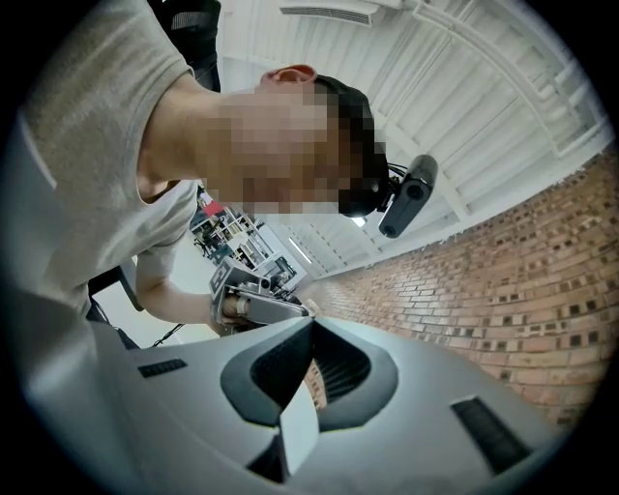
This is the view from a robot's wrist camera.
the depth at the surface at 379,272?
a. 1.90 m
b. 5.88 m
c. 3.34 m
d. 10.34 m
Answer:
a
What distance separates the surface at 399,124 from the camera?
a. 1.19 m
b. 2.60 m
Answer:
a
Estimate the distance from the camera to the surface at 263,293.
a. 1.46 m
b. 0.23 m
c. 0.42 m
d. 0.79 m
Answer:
b
